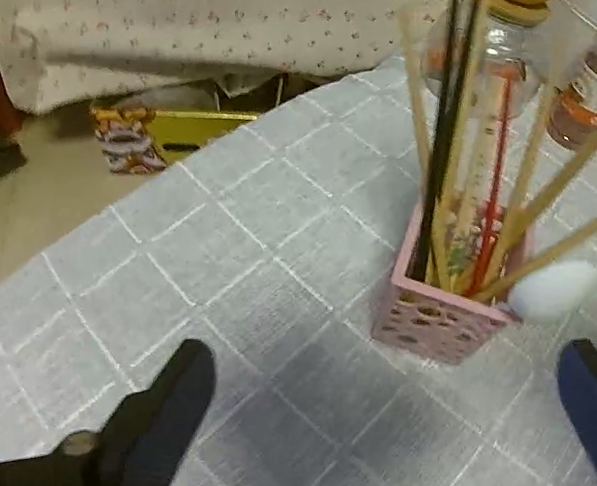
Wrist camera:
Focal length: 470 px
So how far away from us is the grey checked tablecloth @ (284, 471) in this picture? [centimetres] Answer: Close to 27.3 centimetres.
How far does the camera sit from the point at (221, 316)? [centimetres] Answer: It's 32.7 centimetres away.
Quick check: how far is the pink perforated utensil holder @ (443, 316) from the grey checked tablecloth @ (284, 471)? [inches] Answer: I'd say 5.6 inches.
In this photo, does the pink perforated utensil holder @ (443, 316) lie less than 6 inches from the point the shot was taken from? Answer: no
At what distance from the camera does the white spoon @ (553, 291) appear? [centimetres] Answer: That's 19.2 centimetres.
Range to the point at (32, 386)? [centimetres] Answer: Close to 28.6 centimetres.
